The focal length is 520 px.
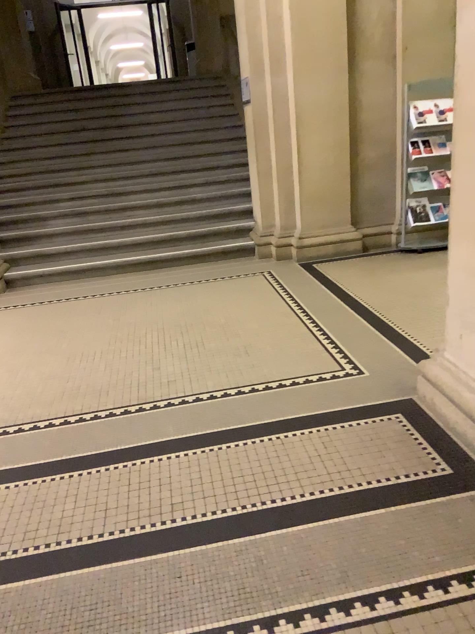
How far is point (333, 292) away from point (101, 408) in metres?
2.29

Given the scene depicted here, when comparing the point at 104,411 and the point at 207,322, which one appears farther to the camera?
the point at 207,322

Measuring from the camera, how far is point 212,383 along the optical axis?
3.07 m

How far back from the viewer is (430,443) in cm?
230

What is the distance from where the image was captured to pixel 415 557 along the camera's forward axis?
174cm

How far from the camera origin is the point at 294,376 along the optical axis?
3.05 meters

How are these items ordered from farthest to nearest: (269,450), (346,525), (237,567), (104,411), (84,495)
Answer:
(104,411) → (269,450) → (84,495) → (346,525) → (237,567)

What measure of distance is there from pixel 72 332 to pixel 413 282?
113 inches

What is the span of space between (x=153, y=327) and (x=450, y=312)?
7.64 ft

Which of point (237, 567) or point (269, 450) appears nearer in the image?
point (237, 567)

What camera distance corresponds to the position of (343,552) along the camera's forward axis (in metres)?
1.79

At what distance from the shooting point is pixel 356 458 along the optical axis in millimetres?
2270

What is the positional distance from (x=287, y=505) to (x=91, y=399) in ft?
4.81

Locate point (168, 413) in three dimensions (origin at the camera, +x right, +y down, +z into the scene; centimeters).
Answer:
(-36, 55, 281)

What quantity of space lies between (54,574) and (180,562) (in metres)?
0.44

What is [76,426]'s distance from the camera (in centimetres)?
277

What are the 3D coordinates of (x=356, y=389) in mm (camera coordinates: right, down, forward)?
(648, 425, 2838)

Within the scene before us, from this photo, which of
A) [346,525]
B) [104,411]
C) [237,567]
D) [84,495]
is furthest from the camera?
[104,411]

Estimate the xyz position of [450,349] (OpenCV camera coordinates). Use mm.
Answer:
(994, 182, 2441)

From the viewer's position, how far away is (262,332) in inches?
147

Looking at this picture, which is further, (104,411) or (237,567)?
(104,411)

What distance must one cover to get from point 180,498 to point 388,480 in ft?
2.76

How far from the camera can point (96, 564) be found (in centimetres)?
185
